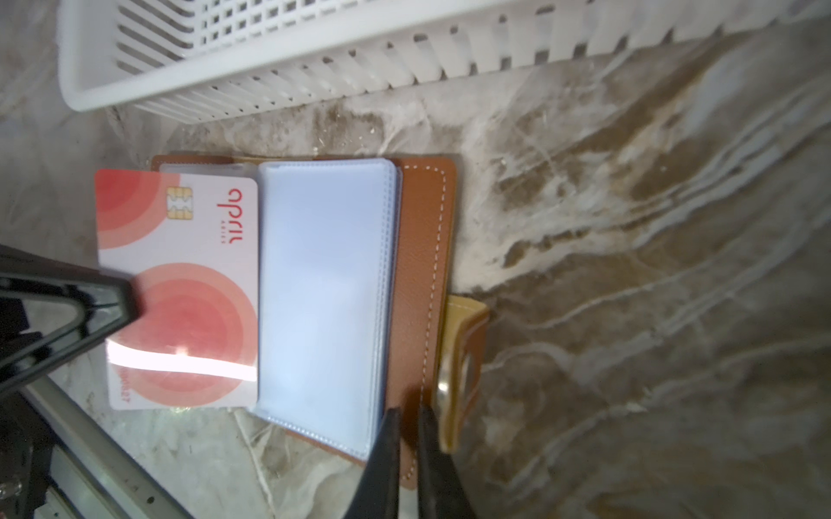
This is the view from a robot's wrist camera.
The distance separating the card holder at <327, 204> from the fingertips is three inches.
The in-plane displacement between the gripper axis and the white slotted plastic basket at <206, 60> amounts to two inches to the left and four inches up.
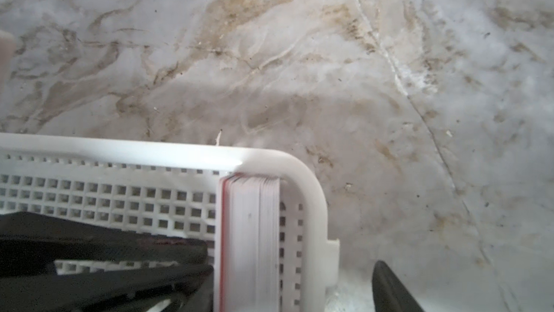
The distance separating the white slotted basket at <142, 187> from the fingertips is four inches.
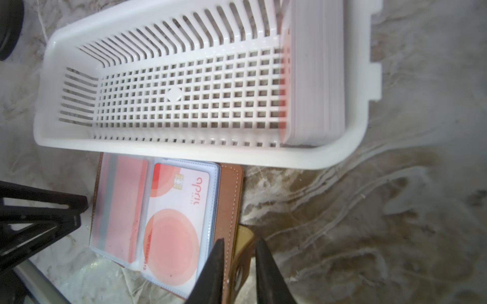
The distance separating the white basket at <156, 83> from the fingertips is six inches.
